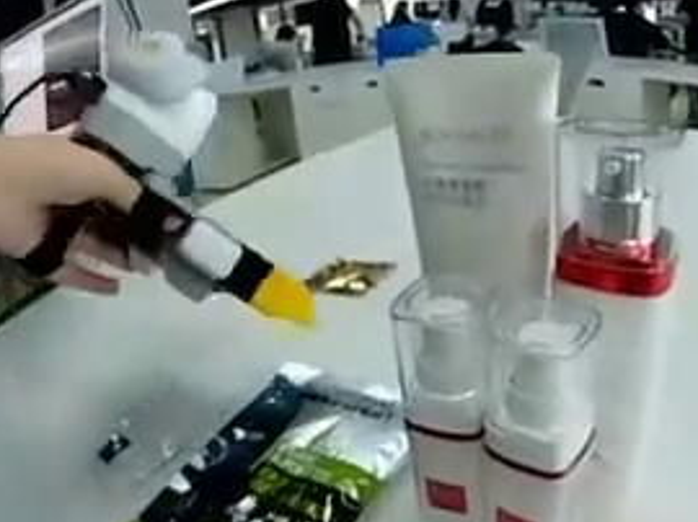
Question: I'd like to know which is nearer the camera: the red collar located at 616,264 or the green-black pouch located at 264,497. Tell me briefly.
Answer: That would be the red collar.

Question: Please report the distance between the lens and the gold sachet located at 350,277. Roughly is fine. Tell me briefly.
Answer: Close to 48cm.

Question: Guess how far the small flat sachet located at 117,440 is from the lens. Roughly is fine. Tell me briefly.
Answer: Depth: 33cm.

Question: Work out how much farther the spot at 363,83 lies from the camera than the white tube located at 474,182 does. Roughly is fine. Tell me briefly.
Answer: Roughly 261cm.

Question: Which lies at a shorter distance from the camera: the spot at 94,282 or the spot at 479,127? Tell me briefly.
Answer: That would be the spot at 479,127.

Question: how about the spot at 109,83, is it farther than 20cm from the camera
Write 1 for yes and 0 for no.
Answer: 1

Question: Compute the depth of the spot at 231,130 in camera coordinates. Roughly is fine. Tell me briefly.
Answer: 380cm.

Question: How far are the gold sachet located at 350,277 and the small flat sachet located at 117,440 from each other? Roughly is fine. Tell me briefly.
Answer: That's roughly 24cm.

